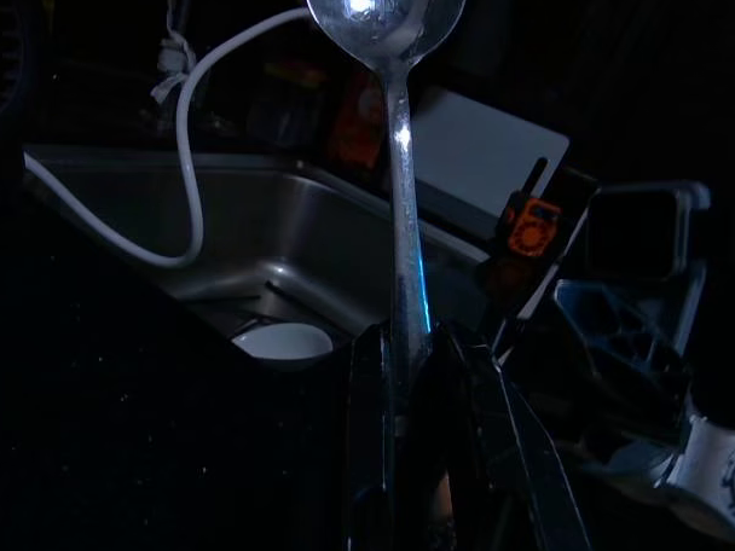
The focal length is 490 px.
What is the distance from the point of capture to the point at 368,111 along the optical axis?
86.5 centimetres

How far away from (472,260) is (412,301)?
68.3 centimetres

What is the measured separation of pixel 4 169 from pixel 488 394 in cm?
38.3

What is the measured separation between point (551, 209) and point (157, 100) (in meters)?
0.551

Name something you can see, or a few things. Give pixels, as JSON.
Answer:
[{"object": "spoon", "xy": [404, 192]}]

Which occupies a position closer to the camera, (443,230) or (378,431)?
(378,431)

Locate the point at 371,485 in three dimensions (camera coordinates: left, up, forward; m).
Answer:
(-0.001, -0.028, 0.065)

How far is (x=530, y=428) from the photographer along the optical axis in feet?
0.238

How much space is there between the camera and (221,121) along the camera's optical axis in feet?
2.454

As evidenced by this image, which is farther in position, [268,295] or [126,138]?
[268,295]

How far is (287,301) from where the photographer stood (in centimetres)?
81.8

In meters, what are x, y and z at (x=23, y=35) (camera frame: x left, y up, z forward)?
(0.216, 0.150, 0.307)

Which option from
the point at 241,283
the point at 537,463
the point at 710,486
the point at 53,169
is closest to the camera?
the point at 537,463

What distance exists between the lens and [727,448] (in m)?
0.243

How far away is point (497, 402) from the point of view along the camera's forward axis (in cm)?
7.5

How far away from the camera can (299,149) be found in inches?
34.96

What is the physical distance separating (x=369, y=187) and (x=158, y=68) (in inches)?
14.61

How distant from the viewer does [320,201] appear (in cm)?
83.7
